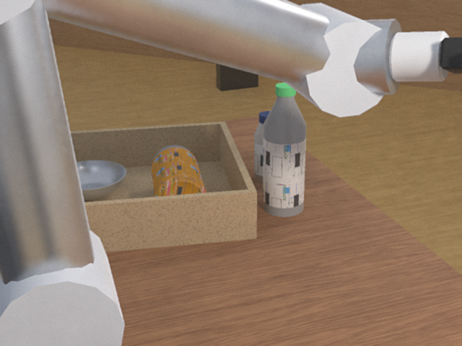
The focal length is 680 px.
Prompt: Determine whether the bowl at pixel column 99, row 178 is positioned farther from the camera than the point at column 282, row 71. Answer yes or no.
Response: yes

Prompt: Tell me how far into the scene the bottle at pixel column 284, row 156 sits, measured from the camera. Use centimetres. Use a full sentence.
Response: The distance from the camera to the bottle at pixel column 284, row 156 comes out to 101 cm.

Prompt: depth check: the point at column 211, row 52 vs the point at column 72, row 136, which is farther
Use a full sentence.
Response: Of the point at column 211, row 52 and the point at column 72, row 136, the one sitting further away is the point at column 72, row 136.

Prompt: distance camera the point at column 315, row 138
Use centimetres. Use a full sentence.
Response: The range from the camera to the point at column 315, row 138 is 319 cm.

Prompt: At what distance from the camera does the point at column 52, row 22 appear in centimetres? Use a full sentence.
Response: The distance between the lens and the point at column 52, row 22 is 490 cm.

